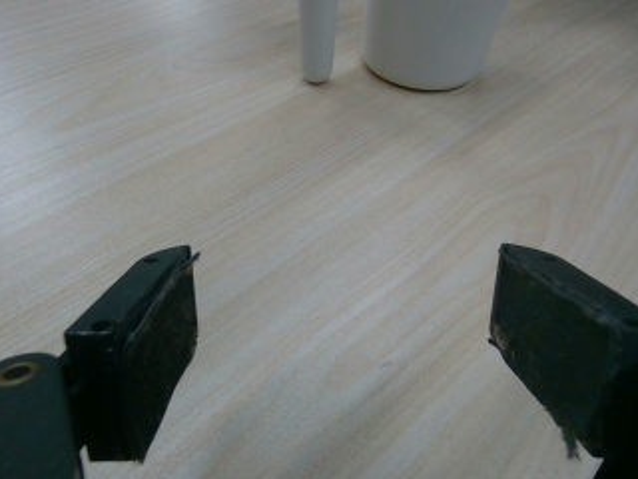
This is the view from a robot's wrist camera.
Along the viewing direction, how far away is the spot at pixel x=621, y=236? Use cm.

17.8 cm

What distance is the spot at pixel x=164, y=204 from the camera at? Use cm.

17.5 cm

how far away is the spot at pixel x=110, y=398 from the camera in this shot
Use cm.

6.4 cm

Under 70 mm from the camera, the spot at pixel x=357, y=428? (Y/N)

N

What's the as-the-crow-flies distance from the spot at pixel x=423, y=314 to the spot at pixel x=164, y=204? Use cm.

11.0 cm

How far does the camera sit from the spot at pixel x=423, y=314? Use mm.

148 mm

